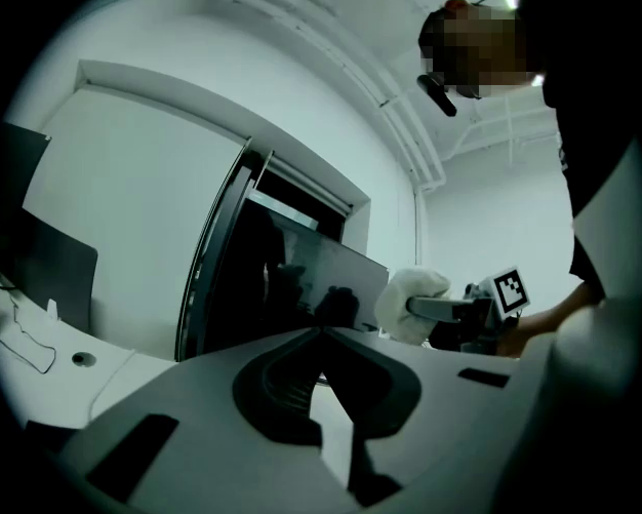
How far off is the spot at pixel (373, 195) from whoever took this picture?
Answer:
Looks like 107.8 cm.
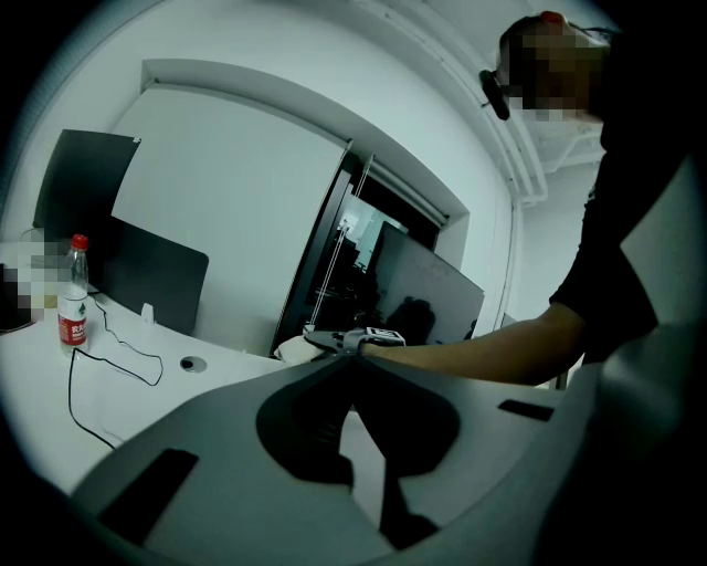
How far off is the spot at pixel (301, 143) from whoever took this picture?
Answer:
Looks like 60.3 cm.
